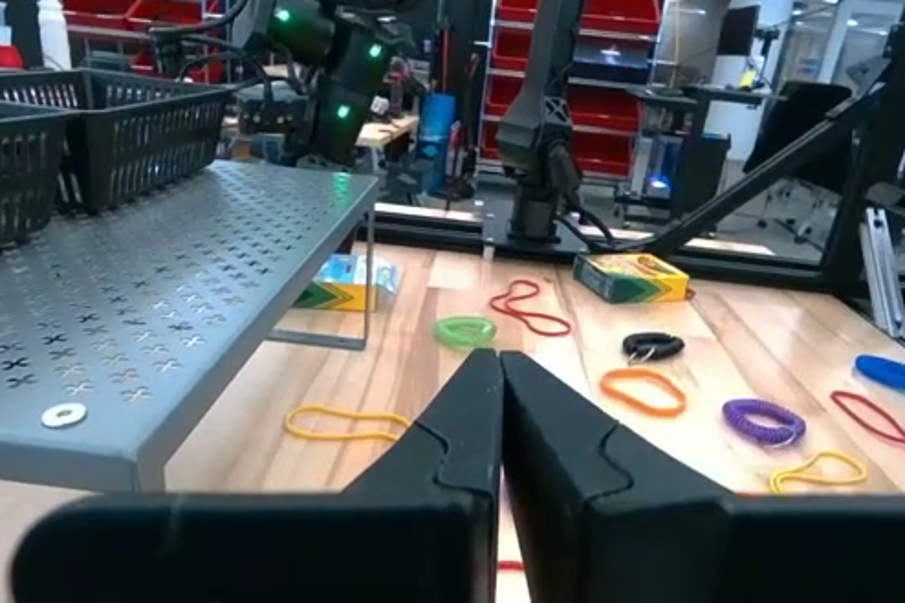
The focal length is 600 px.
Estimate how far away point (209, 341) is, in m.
0.187
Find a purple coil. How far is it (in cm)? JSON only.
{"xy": [774, 437], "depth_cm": 40.0}
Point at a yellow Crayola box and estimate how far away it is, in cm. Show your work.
Location: (631, 279)
Edges: (576, 280), (687, 276)
Size in the image = √((687 - 576)² + (280 - 276)²) = 111 px
True size ≈ 11.5 cm
Distance = focal length × true size / size in the image = 600 × 11.5 / 111 = 62.2 cm
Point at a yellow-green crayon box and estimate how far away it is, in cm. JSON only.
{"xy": [334, 292], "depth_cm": 52.6}
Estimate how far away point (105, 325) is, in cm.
19.0
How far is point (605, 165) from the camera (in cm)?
397.7
